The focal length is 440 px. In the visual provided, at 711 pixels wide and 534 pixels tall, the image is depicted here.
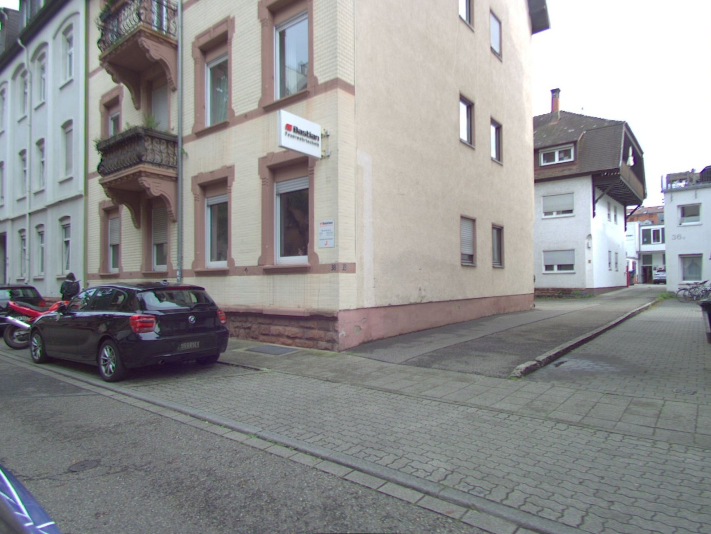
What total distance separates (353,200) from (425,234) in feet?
8.98

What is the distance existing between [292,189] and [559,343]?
19.8 feet

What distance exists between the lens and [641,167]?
3422cm

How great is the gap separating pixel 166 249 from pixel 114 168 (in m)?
2.52

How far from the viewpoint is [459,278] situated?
11.9m

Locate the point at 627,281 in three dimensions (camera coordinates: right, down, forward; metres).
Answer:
(21.89, 1.10, 35.41)

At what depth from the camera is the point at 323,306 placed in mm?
8257

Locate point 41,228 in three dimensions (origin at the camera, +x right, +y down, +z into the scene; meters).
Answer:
(-13.00, -1.53, 18.50)

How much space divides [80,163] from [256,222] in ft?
31.8

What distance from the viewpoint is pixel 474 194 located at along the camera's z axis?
1278cm

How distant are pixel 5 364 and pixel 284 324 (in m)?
4.92

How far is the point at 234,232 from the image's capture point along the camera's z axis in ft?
32.7

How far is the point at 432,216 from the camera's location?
10.8 m

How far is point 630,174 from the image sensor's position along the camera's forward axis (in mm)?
29729

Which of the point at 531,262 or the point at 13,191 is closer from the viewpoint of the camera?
the point at 531,262

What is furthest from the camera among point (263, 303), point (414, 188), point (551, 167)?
point (551, 167)

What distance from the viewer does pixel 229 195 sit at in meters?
10.1

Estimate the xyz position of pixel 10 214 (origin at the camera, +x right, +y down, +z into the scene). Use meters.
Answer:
(-15.84, -2.32, 20.57)

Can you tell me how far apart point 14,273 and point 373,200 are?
19.5 meters

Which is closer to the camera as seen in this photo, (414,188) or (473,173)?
(414,188)

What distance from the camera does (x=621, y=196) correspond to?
1240 inches

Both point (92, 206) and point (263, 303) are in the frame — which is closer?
point (263, 303)

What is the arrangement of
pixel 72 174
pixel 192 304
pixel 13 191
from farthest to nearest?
1. pixel 13 191
2. pixel 72 174
3. pixel 192 304
